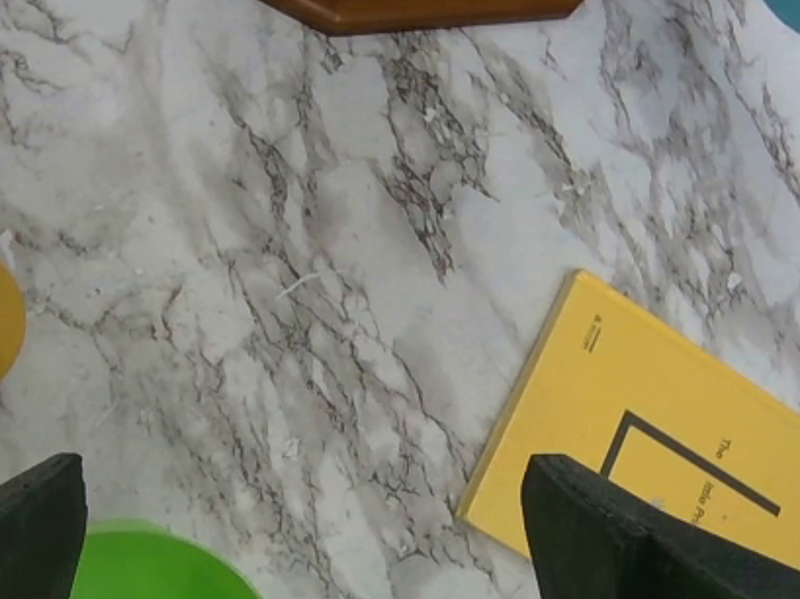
### Should the end effector go left or right so it's aligned with the yellow book?
[1] left [2] right
2

### How far in front of the tool tip does the yellow book sit along the gripper's axis, ignoring sideways offset?
[1] 286 millimeters [2] 165 millimeters
2

